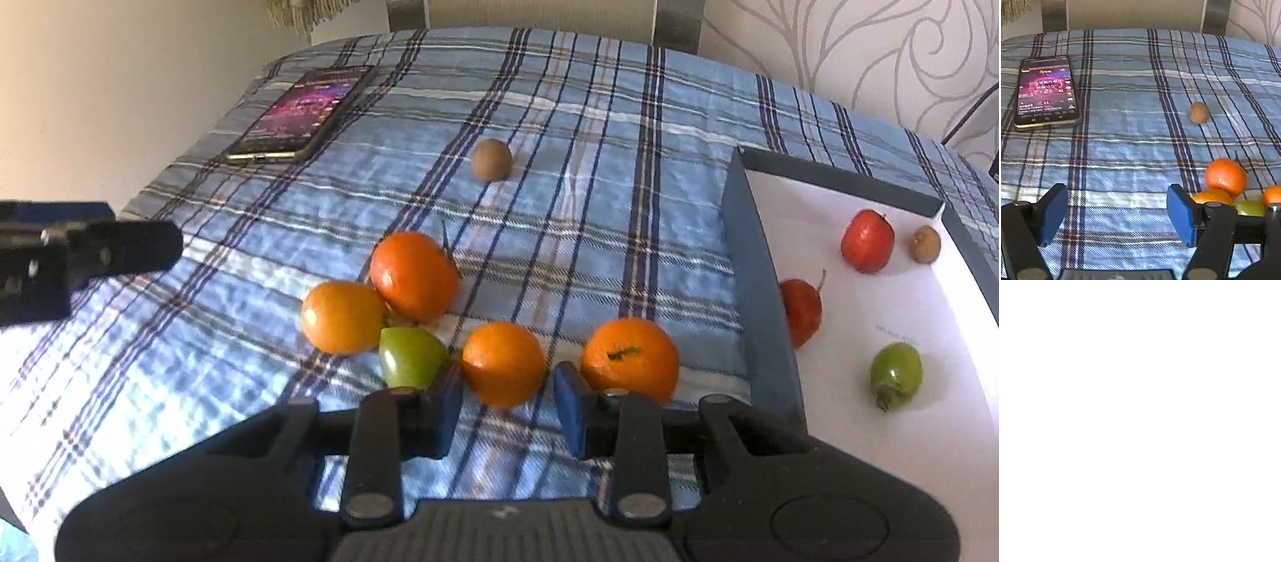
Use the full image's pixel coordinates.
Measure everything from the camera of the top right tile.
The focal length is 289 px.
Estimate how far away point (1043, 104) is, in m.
0.332
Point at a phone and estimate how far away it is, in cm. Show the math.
Position in the image: (1046, 91)
Edges: (1014, 95), (1075, 88)
Apparent size = √((1075 - 1014)² + (95 - 88)²) = 61 px
Real size ≈ 7.8 cm
Distance from the camera = focal length × real size / apparent size = 289 × 7.8 / 61 = 37.0 cm
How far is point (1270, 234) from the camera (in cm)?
7.3
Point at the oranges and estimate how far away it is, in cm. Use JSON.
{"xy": [1226, 176], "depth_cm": 22.8}
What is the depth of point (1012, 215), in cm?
8.9
